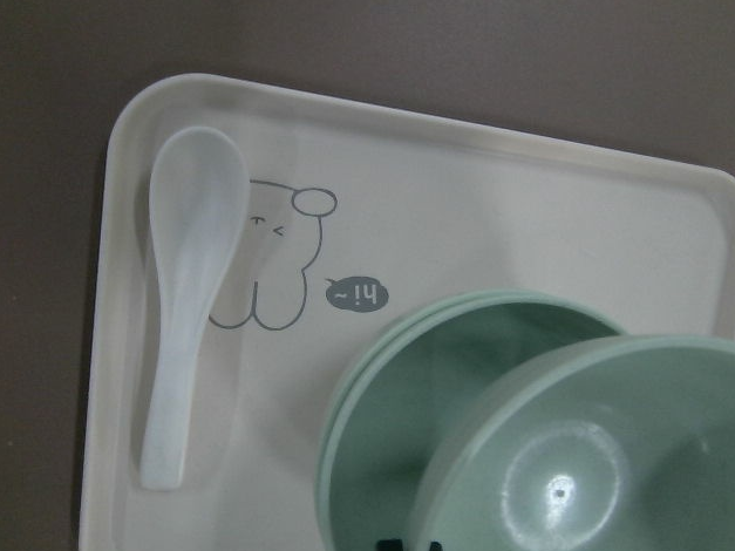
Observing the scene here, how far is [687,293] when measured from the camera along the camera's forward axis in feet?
0.938

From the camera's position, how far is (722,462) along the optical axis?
18.6 cm

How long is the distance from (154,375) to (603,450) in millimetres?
177

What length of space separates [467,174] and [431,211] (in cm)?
2.4

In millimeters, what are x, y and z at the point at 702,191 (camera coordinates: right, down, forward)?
(173, -43, 279)

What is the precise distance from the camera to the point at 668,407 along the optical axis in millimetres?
187

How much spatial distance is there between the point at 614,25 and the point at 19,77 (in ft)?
0.846

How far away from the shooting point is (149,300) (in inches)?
8.67

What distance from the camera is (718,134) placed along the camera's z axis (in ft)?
0.922

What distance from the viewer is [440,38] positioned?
240mm

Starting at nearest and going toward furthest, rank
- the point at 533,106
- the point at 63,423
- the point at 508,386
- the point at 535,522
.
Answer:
the point at 508,386, the point at 535,522, the point at 63,423, the point at 533,106

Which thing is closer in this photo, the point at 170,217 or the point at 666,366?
the point at 666,366

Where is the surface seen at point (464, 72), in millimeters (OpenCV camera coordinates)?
(43, -91, 244)

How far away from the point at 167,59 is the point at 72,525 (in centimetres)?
19.4

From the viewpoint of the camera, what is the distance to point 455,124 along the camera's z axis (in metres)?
0.240

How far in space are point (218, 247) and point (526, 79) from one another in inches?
6.24

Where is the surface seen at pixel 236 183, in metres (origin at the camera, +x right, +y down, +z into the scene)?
(-0.050, -0.035, 0.207)

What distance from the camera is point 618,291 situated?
0.275 meters

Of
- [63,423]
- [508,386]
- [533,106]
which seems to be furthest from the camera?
[533,106]

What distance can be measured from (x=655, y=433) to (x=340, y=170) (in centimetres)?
15.9

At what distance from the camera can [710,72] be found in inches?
10.85

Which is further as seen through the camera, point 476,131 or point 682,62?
point 682,62

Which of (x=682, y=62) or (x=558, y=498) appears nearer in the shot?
(x=558, y=498)
